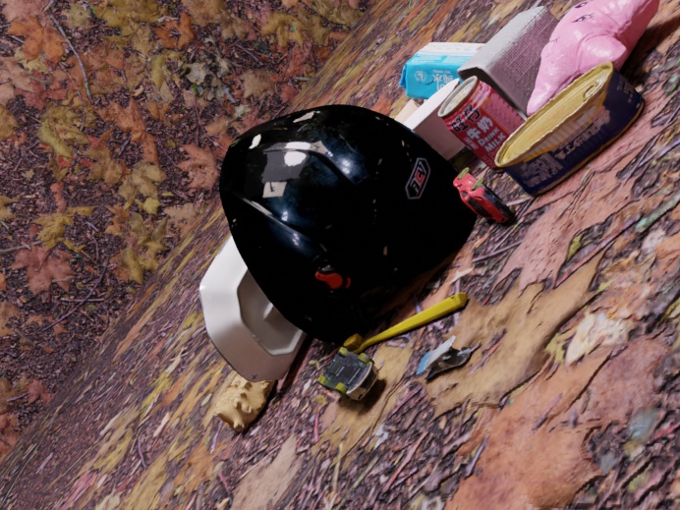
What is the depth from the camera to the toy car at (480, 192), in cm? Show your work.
Edges: (456, 175), (510, 223)
Physical span across the line of sight ≈ 7.2 cm
Span in the image = sqrt((510 - 456)^2 + (223 - 175)^2) = 72 px
Focal length ≈ 900 px
Distance from the camera = focal length * physical span / span in the image = 900 * 7.2 / 72 = 90.0 cm
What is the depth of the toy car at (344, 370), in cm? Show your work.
Edges: (364, 353), (338, 393)
Physical span across the line of sight ≈ 4.5 cm
Span in the image = sqrt((364 - 338)^2 + (393 - 353)^2) = 48 px
Distance from the camera = focal length * physical span / span in the image = 900 * 4.5 / 48 = 84.4 cm
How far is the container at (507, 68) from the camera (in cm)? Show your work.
Edges: (544, 5), (493, 89)
Physical span across the line of sight ≈ 11.7 cm
Span in the image = sqrt((544 - 493)^2 + (89 - 5)^2) = 98 px
Distance from the camera = focal length * physical span / span in the image = 900 * 11.7 / 98 = 107.4 cm
